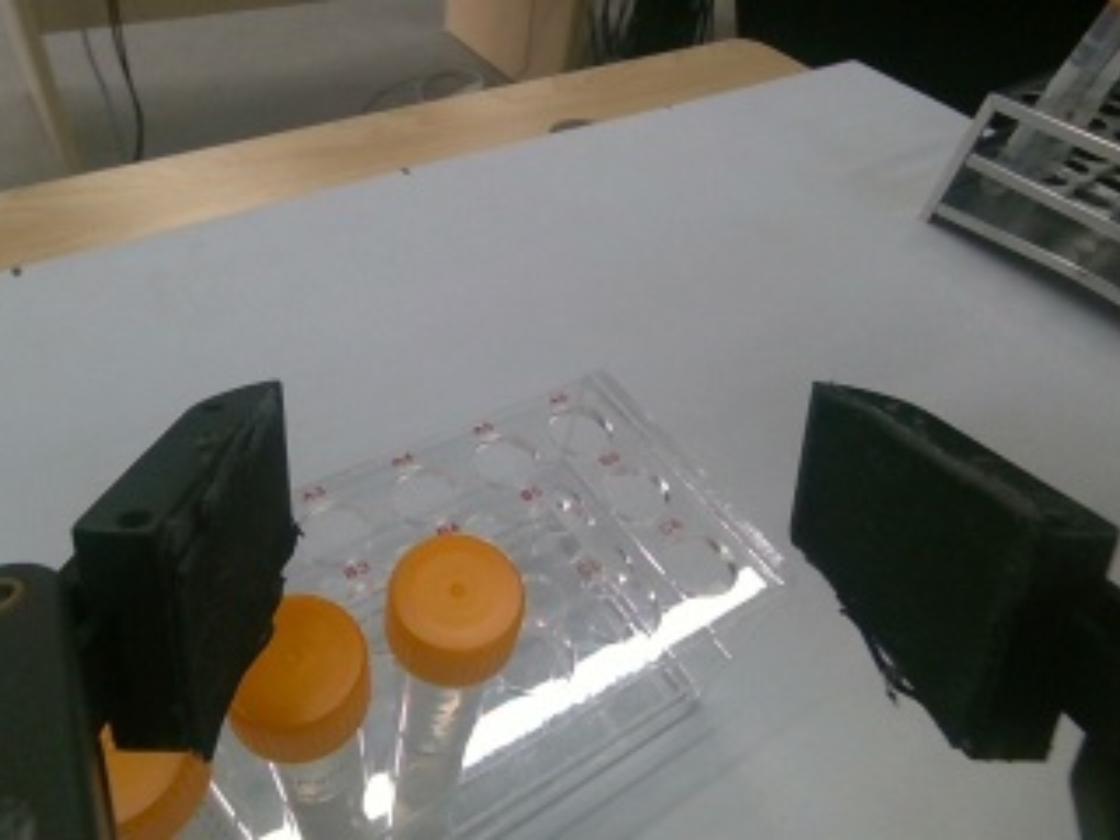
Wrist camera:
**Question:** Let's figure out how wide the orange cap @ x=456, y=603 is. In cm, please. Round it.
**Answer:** 2

